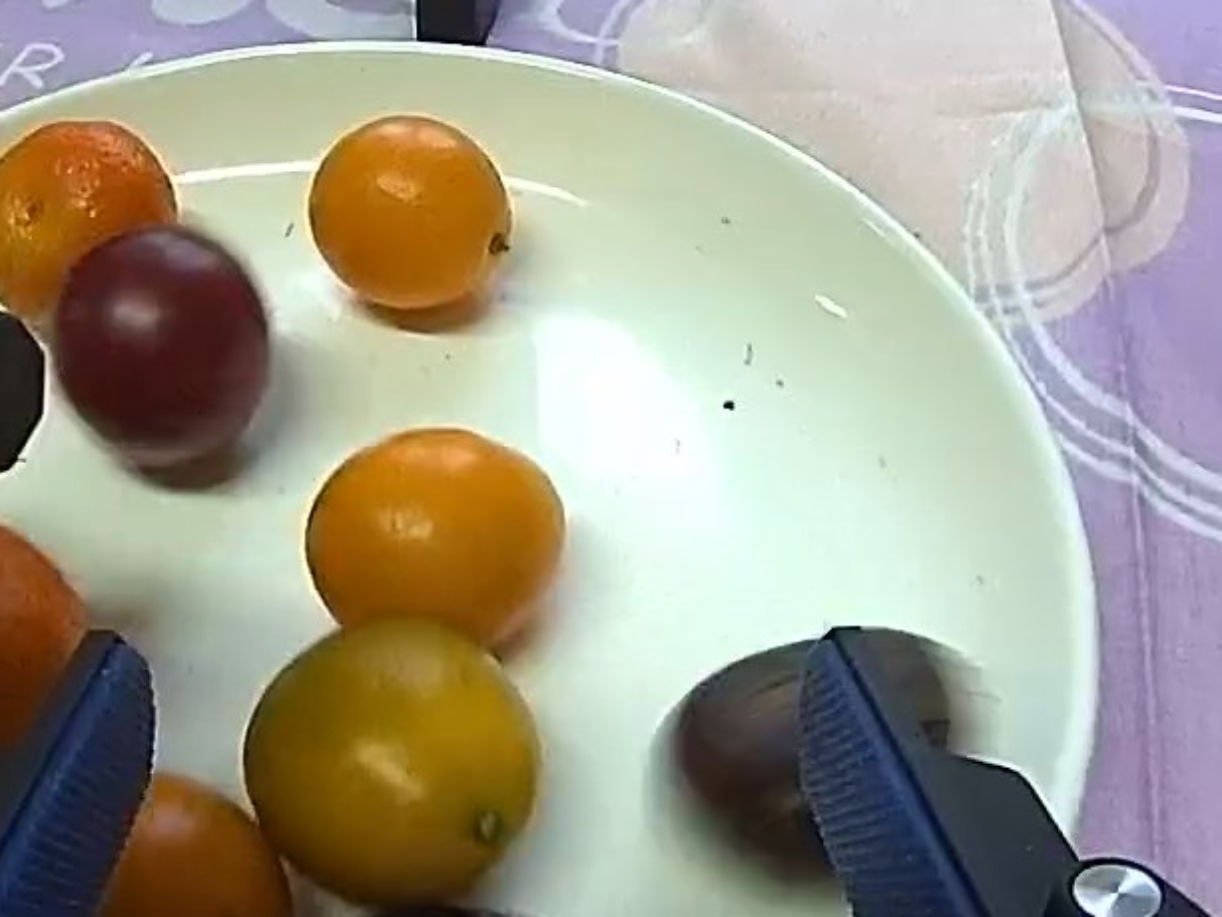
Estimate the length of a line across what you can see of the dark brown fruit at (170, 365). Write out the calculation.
Real span: about 3.8 cm
Opposite edges: (116, 237), (210, 457)
Apparent span = sqrt((210 - 116)^2 + (457 - 237)^2) = 239 px
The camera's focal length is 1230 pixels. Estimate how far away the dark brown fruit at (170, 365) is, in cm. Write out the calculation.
Distance = focal length * real span / apparent span = 1230 * 3.8 / 239 = 19.6 cm
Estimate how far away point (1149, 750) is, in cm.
16.5
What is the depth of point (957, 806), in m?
0.086
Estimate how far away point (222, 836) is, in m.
0.134
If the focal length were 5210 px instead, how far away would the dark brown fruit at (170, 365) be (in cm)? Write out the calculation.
Distance = focal length * real span / apparent span = 5210 * 3.8 / 239 = 82.8 cm
